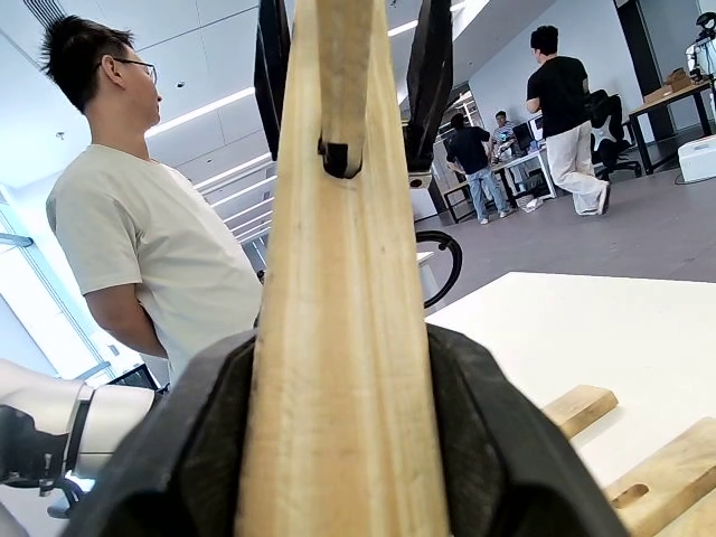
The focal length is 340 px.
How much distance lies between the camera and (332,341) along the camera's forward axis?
76mm

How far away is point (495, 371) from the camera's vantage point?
67 millimetres

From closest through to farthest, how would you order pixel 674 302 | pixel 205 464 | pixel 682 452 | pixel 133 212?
pixel 205 464 < pixel 682 452 < pixel 674 302 < pixel 133 212

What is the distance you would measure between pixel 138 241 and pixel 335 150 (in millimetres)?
854

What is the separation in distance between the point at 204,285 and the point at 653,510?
847 millimetres

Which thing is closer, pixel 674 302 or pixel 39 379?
pixel 39 379

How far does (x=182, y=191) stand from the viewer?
873mm

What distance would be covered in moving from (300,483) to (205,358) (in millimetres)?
32

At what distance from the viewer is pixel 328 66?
0.07 m

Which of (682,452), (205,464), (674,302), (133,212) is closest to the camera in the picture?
(205,464)

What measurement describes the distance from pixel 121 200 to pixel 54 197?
0.13m

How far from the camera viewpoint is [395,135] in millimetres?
103

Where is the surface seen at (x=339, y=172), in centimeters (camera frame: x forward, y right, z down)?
(9.0, -0.4, -3.3)

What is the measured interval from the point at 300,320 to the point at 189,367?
0.02 metres

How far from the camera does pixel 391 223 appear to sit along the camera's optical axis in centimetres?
9.0

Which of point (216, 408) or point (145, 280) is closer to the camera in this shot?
point (216, 408)

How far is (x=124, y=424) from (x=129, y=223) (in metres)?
0.65

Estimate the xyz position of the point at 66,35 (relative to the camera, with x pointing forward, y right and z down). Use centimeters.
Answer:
(77.5, -67.2, -61.1)

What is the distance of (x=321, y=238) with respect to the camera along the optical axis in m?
0.09

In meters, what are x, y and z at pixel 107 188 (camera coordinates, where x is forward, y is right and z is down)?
(0.757, -0.547, -0.239)

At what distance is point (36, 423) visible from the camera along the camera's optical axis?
0.24 metres

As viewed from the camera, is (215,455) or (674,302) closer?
(215,455)

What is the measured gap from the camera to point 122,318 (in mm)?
764
